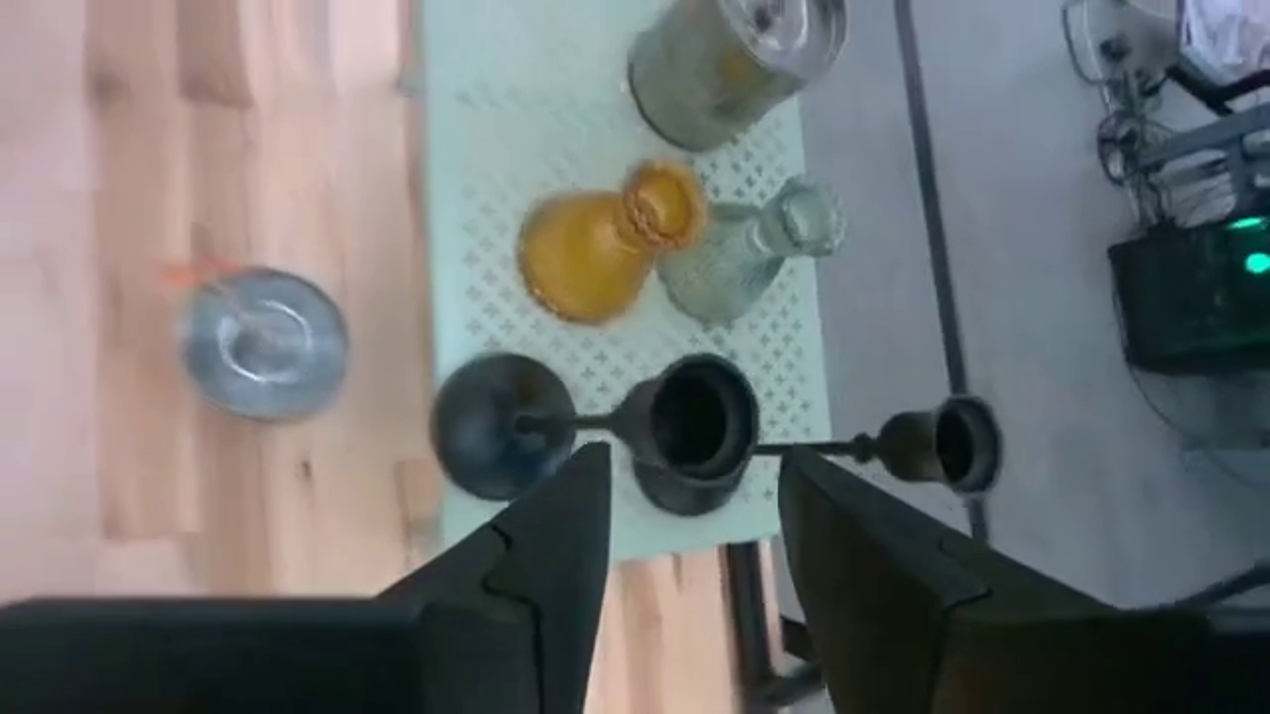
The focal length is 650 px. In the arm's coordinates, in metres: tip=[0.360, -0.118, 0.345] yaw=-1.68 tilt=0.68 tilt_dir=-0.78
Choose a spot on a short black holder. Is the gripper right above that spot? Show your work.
Short black holder: at (508, 423)
Where the gripper would land: (457, 466)
Error right in the image ≈ 0.019 m
Error up in the image ≈ 0.019 m
Image right, in the arm's axes = (cos(yaw), sin(yaw)) = (cos(-1.68), sin(-1.68)) = (-0.109, -0.994)
Image up, in the arm's axes = (-sin(yaw), cos(yaw)) = (0.994, -0.109)
Move = error right · image right + error up · image up = 0.019 · (-0.109, -0.994) + 0.019 · (0.994, -0.109) = (0.017, -0.021) m
Target = tip + move = (0.360, -0.118) + (0.017, -0.021) = (0.377, -0.139) m
Distance to move = √(0.017² + (-0.021)²) = 0.027 m
Lined up (within 0.02 m)? 0.027 ≥ 0.02, so no
